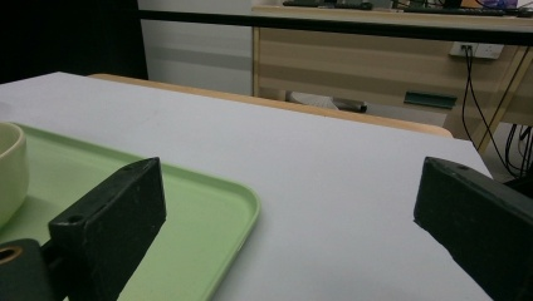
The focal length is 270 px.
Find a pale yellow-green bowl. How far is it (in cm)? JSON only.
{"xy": [14, 157], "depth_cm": 18.5}
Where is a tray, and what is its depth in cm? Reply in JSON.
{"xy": [214, 206], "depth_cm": 23.3}
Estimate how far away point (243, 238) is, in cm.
19.1
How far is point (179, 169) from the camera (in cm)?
26.3
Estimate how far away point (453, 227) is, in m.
0.079
